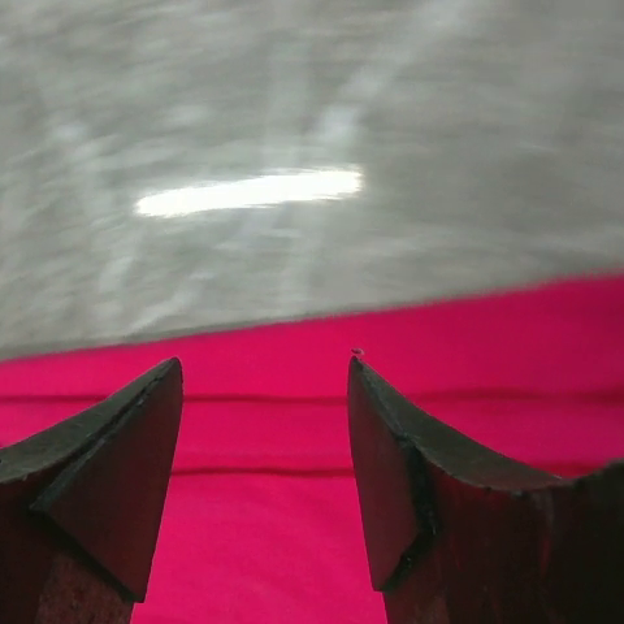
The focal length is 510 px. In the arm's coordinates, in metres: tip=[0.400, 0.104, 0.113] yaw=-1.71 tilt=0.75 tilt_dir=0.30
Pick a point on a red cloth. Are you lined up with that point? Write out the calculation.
Red cloth: pixel (563, 373)
Spot straight below the gripper: (350, 307)
Offset right in the image ≈ 0.092 m
Offset up in the image ≈ -0.020 m
Image right, in the arm's axes = (cos(yaw), sin(yaw)) = (cos(-1.71), sin(-1.71)) = (-0.139, -0.990)
Image up, in the arm's axes = (-sin(yaw), cos(yaw)) = (0.990, -0.139)
Move = offset right · image right + offset up · image up = 0.092 · (-0.139, -0.990) + (-0.020) · (0.990, -0.139) = (-0.033, -0.088) m
Goal = tip + move = (0.400, 0.104) + (-0.033, -0.088) = (0.367, 0.016) m
Length of the move = √((-0.033)² + (-0.088)²) = 0.094 m
Lined up (within 0.02 m)? 0.094 ≥ 0.02, so no
